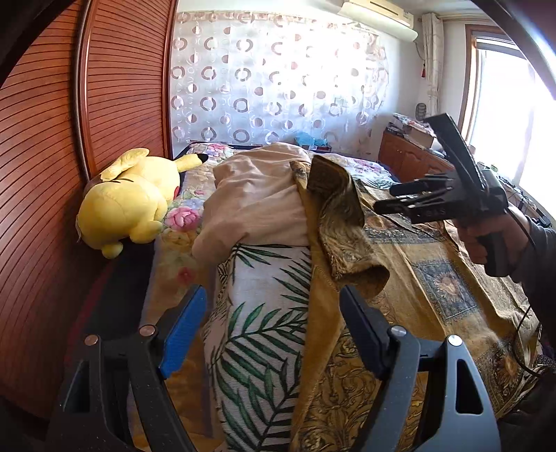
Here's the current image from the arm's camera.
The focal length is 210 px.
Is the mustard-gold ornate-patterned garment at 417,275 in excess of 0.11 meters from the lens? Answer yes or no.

yes

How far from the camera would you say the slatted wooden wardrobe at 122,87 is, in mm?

496 millimeters

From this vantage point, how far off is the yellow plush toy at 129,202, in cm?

41.1 centimeters

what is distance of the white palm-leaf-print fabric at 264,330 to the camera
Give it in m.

0.160 meters

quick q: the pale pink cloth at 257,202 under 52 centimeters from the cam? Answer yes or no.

yes

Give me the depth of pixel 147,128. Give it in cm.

79.3 centimeters

